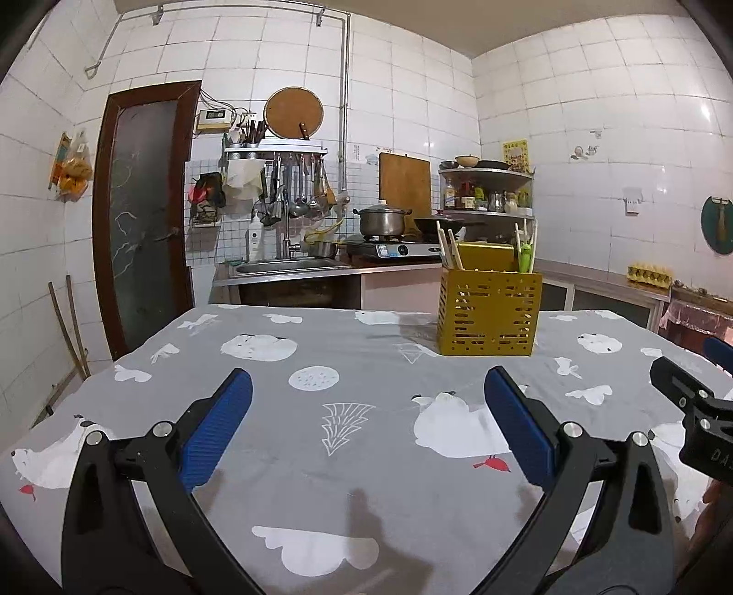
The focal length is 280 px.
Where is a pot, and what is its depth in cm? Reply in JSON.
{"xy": [380, 219], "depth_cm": 144.0}
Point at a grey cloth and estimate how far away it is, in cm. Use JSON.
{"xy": [441, 517], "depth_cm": 14.3}
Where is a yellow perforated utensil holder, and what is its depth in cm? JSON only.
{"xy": [487, 312], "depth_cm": 38.5}
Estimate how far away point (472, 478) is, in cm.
17.6
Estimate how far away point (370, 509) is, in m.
0.15
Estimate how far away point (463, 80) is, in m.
1.98
